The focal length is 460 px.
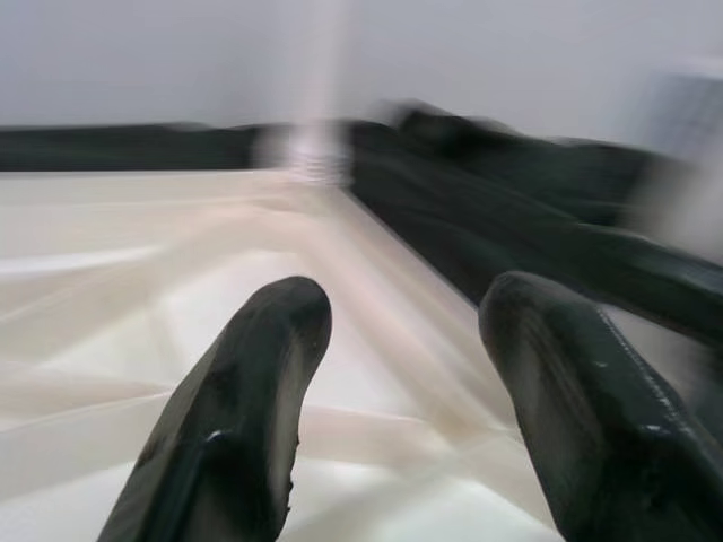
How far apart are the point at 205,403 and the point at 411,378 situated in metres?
0.193

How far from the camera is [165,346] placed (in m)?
0.236

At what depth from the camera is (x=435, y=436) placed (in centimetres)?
21.5

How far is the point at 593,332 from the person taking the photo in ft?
0.222

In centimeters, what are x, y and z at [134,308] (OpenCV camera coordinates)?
(-13.1, 2.4, 25.6)

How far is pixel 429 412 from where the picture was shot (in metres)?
0.227

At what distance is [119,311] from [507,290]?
0.762 feet

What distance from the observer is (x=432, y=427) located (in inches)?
8.65

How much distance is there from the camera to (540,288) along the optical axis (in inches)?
3.27

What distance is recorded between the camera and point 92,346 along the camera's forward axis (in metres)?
0.226

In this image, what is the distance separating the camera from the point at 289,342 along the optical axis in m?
0.075

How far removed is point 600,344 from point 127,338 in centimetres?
23.4

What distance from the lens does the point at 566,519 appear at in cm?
6.4

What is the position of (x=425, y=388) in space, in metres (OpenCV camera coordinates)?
(0.030, 0.064, 0.239)

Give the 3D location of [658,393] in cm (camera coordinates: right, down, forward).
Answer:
(3.7, 1.7, 5.9)
